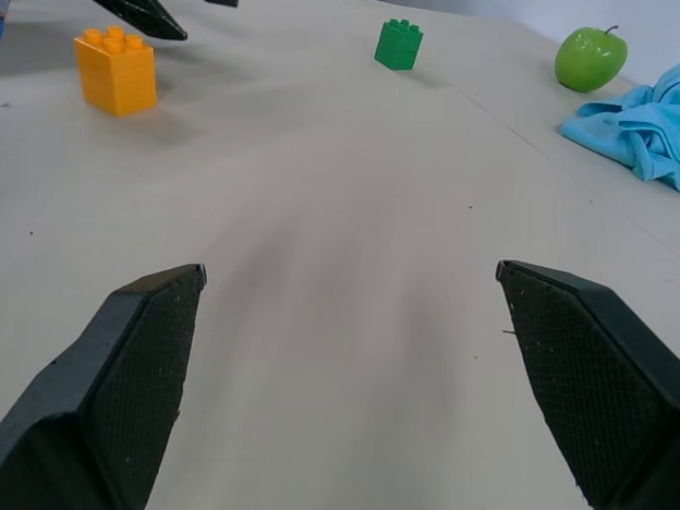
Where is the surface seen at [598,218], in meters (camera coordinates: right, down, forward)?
(0.184, -0.026, 0.304)

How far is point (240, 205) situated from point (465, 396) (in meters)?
0.142

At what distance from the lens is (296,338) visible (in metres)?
0.170

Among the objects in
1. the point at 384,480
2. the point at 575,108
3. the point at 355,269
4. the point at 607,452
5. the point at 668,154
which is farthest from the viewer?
the point at 575,108

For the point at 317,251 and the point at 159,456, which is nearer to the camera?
the point at 159,456

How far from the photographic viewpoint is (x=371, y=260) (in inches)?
8.40

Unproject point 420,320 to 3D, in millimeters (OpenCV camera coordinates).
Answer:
(35, 29, 190)

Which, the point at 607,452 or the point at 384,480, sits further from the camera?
the point at 384,480

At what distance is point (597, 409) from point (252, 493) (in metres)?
0.095

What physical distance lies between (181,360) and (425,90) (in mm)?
409

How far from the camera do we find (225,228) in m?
0.208

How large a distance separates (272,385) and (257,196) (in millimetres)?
114

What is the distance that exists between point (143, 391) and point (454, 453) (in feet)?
0.376

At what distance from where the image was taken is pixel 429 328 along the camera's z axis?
0.616ft

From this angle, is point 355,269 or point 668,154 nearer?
point 355,269

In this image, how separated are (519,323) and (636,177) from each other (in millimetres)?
376

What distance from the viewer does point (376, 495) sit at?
0.431ft

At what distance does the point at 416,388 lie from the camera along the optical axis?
164 millimetres

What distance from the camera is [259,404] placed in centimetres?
14.5

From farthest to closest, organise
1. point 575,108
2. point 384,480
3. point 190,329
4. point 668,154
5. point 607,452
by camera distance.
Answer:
1. point 575,108
2. point 668,154
3. point 384,480
4. point 190,329
5. point 607,452

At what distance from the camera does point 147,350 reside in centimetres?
7.0

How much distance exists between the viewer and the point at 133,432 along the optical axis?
2.53 inches

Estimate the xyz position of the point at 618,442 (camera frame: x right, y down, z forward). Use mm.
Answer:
(41, 28, 64)
